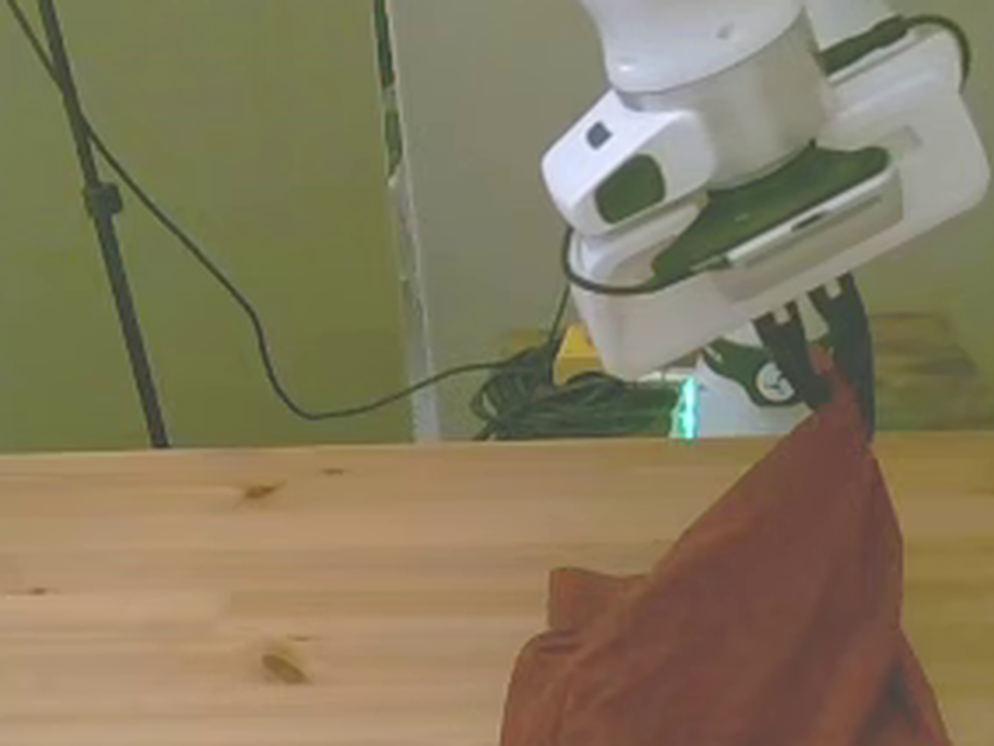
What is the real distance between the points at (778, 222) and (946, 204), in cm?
8.1
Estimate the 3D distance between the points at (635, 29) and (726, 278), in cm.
12.4
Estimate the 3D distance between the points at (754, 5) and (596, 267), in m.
0.126
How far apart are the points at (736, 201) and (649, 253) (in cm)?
4.5
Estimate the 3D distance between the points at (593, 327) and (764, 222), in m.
0.090
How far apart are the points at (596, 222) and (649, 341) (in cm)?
7.2
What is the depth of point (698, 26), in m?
0.549
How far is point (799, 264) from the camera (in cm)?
63.9
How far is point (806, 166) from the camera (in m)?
0.617
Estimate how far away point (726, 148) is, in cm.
57.8
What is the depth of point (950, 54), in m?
0.616
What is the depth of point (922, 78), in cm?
60.4
